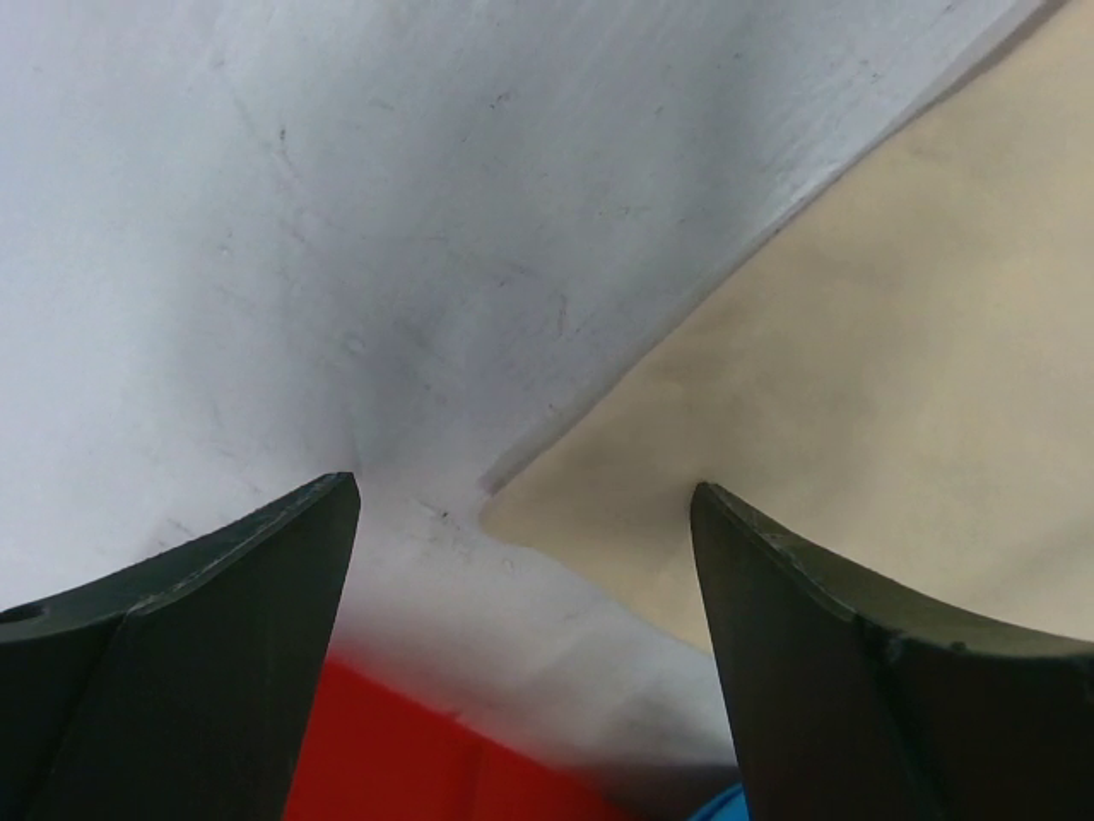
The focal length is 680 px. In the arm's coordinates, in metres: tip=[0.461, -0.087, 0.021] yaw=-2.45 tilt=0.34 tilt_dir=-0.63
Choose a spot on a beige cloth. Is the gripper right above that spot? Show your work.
Beige cloth: pixel (882, 380)
Spot straight below the gripper: (524, 481)
Offset right in the picture ≈ 0.073 m
Offset up in the picture ≈ 0.030 m
Picture right, in the arm's axes = (cos(yaw), sin(yaw)) = (cos(-2.45), sin(-2.45)) = (-0.770, -0.638)
Picture up, in the arm's axes = (-sin(yaw), cos(yaw)) = (0.638, -0.770)
Move = offset right × picture right + offset up × picture up = 0.073 × (-0.770, -0.638) + 0.030 × (0.638, -0.770) = (-0.037, -0.070) m
New position = tip + move = (0.461, -0.087) + (-0.037, -0.070) = (0.424, -0.157) m
Length of the move = √((-0.037)² + (-0.070)²) = 0.079 m
Lined up (within 0.02 m)? 0.079 ≥ 0.02, so no
